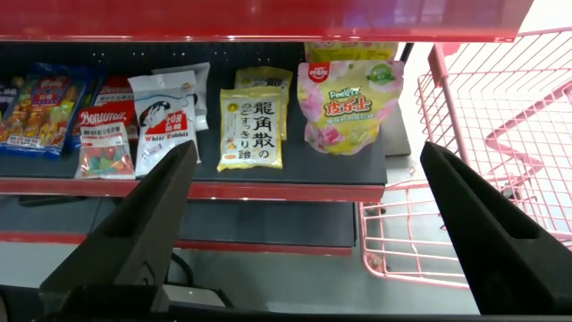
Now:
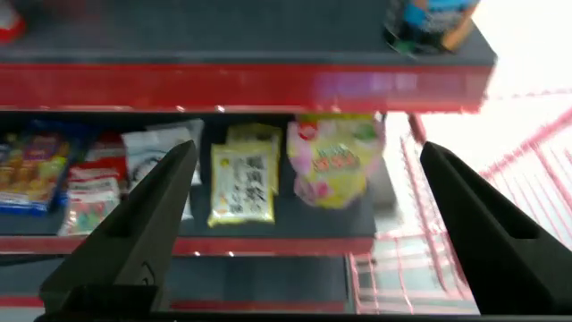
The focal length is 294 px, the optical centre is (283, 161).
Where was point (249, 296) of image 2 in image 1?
[260, 239]
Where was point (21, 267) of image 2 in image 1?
[47, 208]
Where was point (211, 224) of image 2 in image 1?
[220, 169]
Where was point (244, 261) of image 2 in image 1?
[255, 203]
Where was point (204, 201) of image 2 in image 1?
[212, 148]
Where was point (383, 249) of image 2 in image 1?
[393, 197]
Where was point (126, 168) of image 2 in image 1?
[134, 113]
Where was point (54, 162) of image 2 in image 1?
[63, 106]
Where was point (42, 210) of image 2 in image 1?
[56, 154]
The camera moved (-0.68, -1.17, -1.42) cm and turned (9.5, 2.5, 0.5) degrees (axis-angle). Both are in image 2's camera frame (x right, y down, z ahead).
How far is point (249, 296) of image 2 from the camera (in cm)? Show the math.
Match in image 1: (260, 239)
Lens distortion: small
Corrected for the turn = (260, 239) rotated by (-9.5, -2.5, -0.5) degrees = (246, 295)
Disparity in x = 246 − 249 = -3 px, too small to triangulate
Depth by eye ≈ 89.8 cm
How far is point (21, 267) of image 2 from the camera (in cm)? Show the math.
Match in image 1: (47, 208)
Lens distortion: small
Corrected for the turn = (47, 208) rotated by (-9.5, -2.5, -0.5) degrees = (15, 265)
Disparity in x = 15 − 21 = -6 px, too small to triangulate
Depth by eye ≈ 92.9 cm
